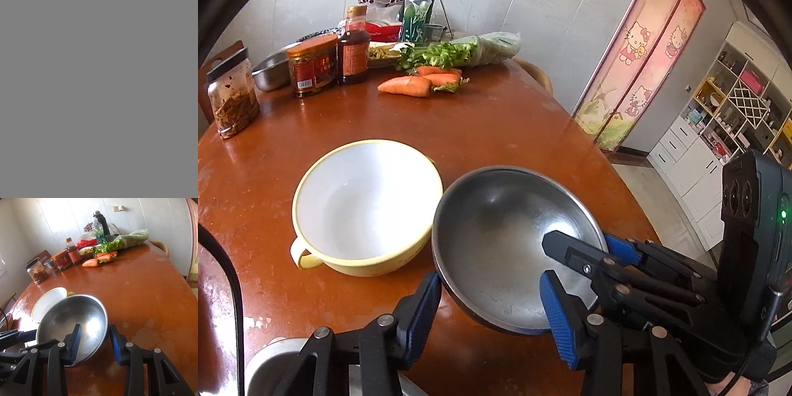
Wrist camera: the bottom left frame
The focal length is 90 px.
- how far apart the round wooden table @ x=151, y=297 and the spot at x=60, y=265
- 0.447 m
- I need the actual distance from the spot at x=160, y=331 to the steel bowl @ x=81, y=317, not the on-screen one.
- 0.146 m
- does the steel bowl @ x=81, y=317 sit further than 0.2 m away from the lens
- no
- Depth of the round wooden table @ x=151, y=297 from the viewer?
- 0.191 m
- Work out which of the spot at x=160, y=331 and the spot at x=100, y=297 is closer to the camera.
- the spot at x=160, y=331
